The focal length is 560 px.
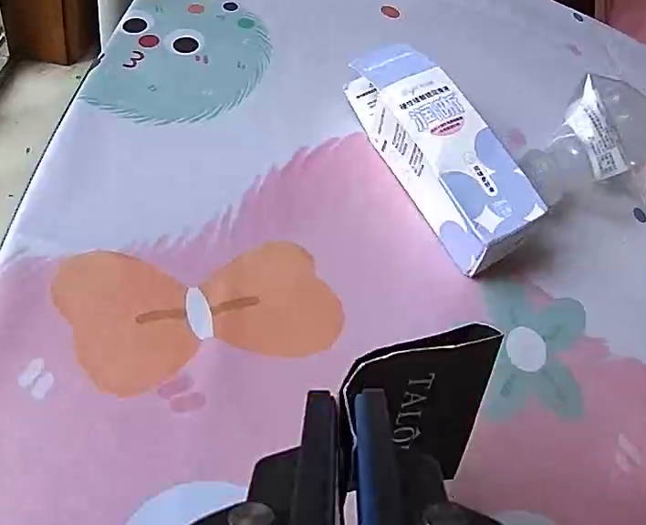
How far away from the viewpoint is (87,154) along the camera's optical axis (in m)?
0.229

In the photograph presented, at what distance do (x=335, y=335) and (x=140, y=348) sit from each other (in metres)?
0.074

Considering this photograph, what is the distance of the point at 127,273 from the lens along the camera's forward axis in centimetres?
20.8

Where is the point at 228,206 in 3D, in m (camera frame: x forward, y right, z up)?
(0.233, -0.040, 0.023)

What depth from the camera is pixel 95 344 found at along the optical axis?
0.629ft

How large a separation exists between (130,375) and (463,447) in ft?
0.381

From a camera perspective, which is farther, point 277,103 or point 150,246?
point 277,103

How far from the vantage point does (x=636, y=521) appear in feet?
0.662

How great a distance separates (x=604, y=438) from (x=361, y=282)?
0.130 metres

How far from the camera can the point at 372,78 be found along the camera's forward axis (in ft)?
0.833

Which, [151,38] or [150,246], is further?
[151,38]

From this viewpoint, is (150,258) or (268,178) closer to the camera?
(150,258)

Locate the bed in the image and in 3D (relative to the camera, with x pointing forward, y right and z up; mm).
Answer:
(245,198), at (236, -33, 27)

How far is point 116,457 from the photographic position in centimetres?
17.4

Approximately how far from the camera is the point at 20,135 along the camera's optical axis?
62.4 centimetres

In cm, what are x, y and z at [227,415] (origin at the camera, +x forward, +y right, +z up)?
(19.1, -3.4, -5.4)

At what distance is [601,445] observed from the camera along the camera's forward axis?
0.217 m

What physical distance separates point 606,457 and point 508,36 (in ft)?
0.909
